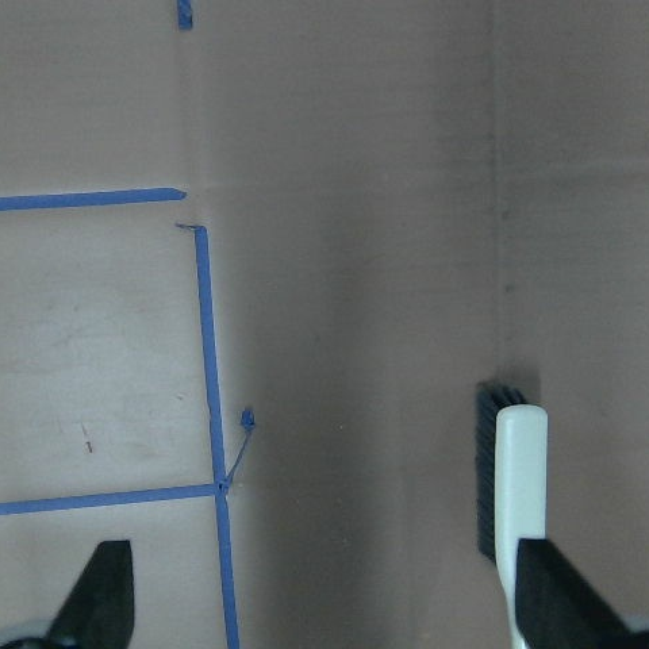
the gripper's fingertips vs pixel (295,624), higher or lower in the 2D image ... higher
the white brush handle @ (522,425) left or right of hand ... right
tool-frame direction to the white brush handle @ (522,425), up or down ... down
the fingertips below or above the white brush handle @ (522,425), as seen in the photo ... below
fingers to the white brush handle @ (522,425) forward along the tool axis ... 30.5 cm
